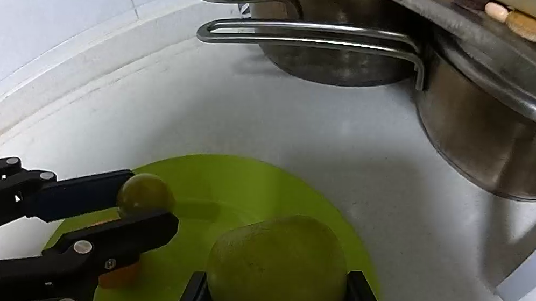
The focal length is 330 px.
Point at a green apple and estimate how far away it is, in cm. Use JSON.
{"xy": [276, 277], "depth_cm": 9.3}
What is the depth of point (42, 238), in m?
0.218
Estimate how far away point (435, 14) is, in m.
0.111
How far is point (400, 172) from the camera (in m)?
0.215
